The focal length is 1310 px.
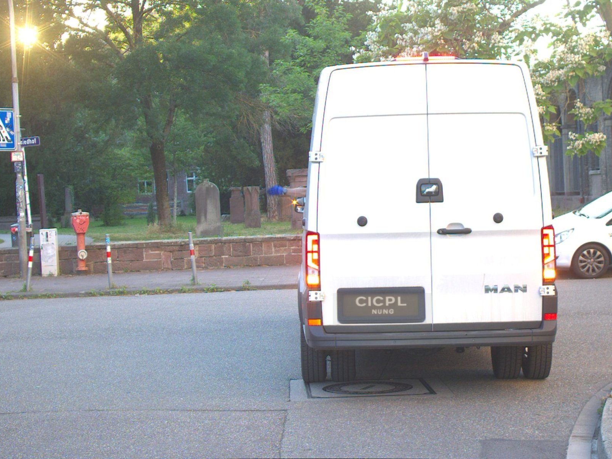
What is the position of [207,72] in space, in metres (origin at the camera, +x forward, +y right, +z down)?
(40.42, -3.05, -4.81)

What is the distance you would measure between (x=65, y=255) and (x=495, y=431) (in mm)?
18470

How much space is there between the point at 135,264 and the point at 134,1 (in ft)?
71.8

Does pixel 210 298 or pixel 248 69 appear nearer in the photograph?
pixel 210 298

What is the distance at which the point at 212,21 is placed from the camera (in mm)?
42399

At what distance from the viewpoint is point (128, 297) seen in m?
22.0

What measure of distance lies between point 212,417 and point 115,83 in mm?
33925

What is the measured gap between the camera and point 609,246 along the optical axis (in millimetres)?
21998

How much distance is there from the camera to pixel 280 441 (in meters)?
8.42

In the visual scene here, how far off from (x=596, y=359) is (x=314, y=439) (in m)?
4.44

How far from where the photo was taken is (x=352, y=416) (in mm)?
9337

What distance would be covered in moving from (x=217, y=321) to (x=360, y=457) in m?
8.69

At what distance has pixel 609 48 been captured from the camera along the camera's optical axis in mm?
22777

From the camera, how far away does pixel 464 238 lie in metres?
9.68

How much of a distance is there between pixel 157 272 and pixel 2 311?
6.05 meters

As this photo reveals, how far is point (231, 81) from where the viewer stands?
41.6m

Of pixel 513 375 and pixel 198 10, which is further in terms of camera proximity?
pixel 198 10

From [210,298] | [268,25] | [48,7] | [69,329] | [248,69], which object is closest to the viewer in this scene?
[69,329]

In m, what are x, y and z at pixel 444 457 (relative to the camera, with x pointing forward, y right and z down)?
(7.96, 0.84, 1.38)

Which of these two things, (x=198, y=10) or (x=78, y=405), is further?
(x=198, y=10)

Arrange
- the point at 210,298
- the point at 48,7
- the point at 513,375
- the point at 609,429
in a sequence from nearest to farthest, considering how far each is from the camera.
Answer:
the point at 609,429
the point at 513,375
the point at 210,298
the point at 48,7

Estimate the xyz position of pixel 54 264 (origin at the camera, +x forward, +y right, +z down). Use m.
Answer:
(26.23, -5.02, 0.70)

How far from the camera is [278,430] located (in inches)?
346
